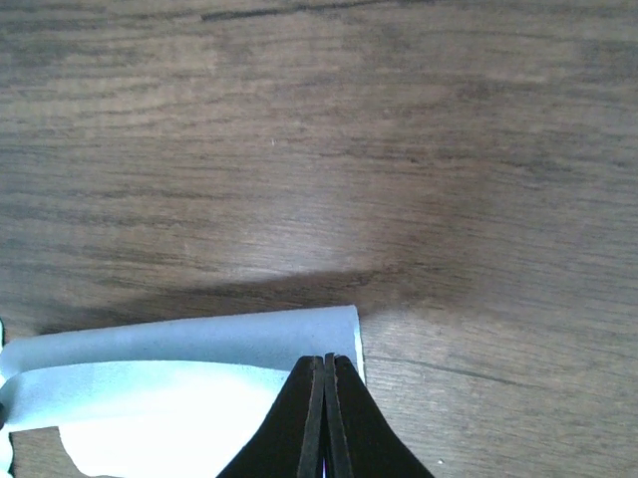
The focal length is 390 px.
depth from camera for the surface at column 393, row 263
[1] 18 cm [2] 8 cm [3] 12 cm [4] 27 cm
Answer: [3] 12 cm
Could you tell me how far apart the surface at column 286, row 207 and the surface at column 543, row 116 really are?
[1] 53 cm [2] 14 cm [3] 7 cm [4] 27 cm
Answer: [3] 7 cm
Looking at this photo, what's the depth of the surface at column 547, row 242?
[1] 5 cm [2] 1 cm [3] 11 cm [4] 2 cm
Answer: [3] 11 cm
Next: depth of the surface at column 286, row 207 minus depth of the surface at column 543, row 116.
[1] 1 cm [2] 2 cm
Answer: [2] 2 cm
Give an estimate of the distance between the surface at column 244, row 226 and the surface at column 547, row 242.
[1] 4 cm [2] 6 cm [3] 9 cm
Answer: [3] 9 cm
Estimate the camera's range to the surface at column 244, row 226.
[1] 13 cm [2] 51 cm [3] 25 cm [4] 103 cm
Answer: [1] 13 cm
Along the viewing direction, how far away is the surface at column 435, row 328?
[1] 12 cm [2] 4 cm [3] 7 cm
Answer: [1] 12 cm
